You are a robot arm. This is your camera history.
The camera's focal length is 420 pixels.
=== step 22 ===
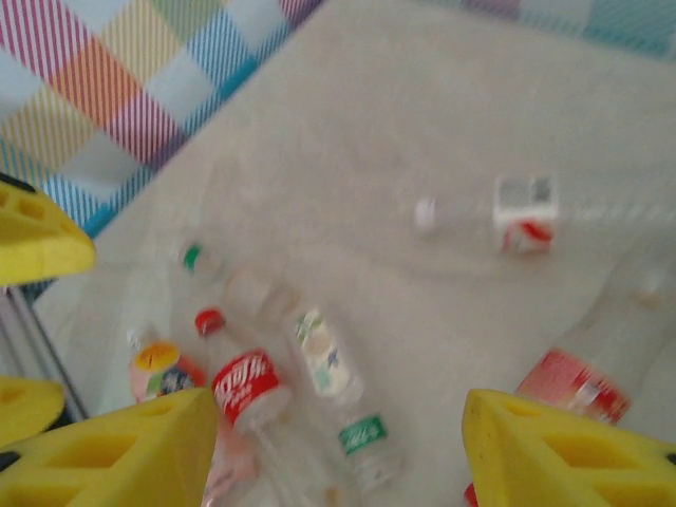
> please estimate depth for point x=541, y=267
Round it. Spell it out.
thirty-eight centimetres
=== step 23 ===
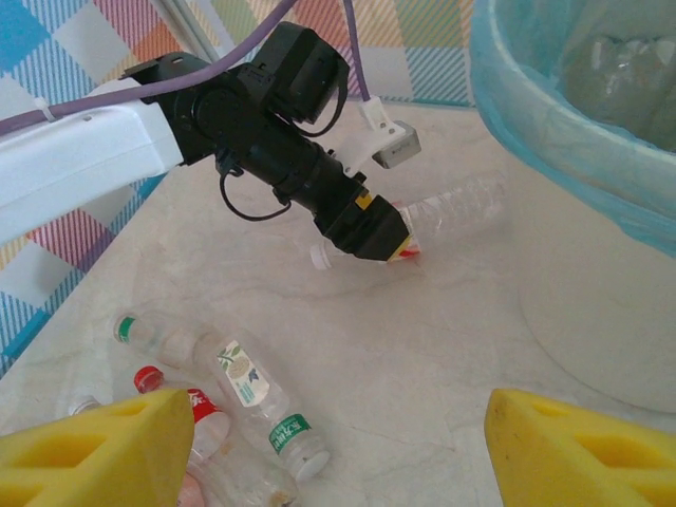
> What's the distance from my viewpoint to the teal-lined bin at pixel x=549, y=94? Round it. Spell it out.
sixteen centimetres
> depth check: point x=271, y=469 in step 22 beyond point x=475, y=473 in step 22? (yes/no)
yes
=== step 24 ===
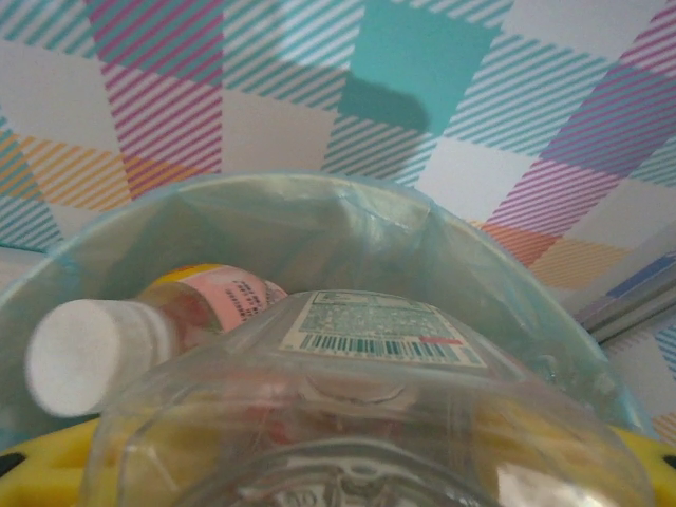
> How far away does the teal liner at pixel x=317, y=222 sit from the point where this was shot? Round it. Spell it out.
twenty-three centimetres
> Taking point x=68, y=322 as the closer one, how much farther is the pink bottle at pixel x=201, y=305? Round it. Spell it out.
three centimetres
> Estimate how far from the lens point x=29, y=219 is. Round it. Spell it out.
forty-four centimetres
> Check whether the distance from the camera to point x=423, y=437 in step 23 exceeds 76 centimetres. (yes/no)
no
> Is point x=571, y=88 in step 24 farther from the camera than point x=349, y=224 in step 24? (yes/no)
yes
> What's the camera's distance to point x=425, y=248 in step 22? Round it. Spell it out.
forty-three centimetres
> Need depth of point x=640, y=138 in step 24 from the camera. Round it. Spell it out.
thirty-three centimetres
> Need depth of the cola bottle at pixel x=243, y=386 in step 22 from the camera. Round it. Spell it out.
thirty-six centimetres
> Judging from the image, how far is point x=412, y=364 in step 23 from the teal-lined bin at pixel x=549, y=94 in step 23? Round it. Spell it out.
thirty-two centimetres
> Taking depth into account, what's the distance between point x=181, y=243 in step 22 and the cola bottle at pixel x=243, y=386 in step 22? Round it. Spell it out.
twenty-six centimetres
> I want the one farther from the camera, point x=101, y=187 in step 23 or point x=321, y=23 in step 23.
point x=321, y=23 in step 23
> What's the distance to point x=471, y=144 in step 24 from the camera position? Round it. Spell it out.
thirty-four centimetres
